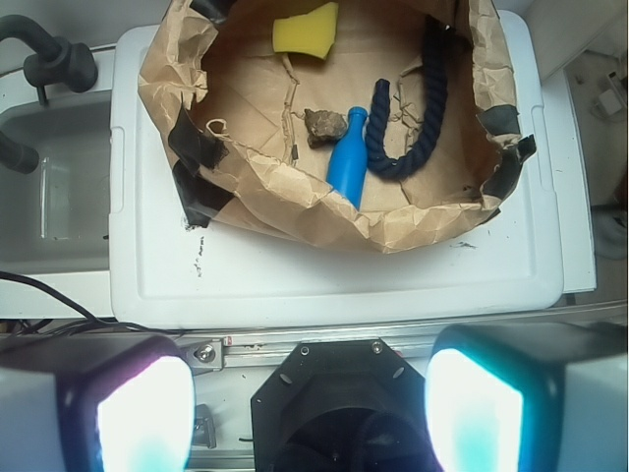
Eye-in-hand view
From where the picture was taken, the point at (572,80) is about 11.6 inches away.
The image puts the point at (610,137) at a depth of 11.6 inches.
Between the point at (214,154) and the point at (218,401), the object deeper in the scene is the point at (218,401).
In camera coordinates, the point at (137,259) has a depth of 11.5 inches.
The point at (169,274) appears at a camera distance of 11.5 inches.
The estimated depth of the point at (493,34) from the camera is 7.7 inches.
